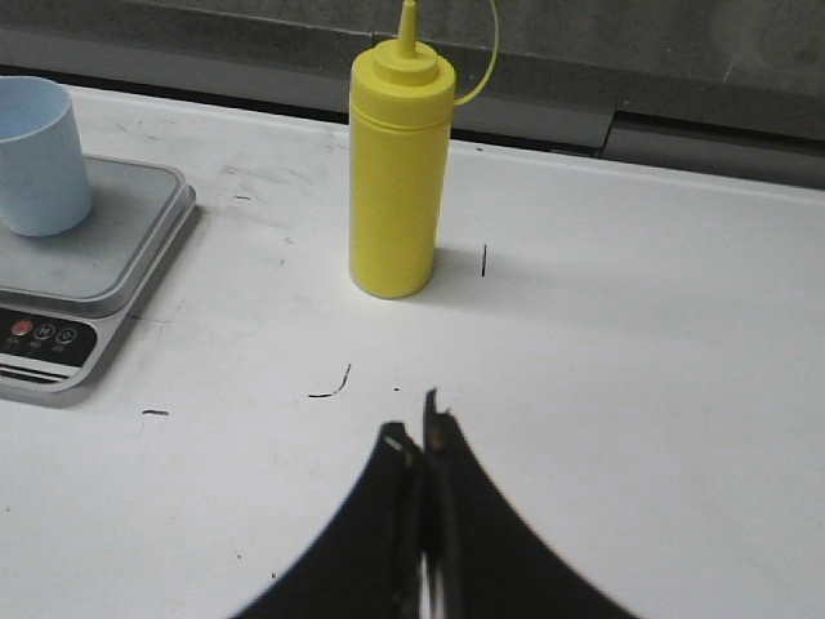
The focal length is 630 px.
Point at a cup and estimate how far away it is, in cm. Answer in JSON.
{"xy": [38, 155], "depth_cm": 38.9}
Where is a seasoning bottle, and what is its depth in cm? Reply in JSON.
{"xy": [397, 174], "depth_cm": 37.9}
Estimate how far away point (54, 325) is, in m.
0.401
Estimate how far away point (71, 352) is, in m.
0.389
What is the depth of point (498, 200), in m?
0.552
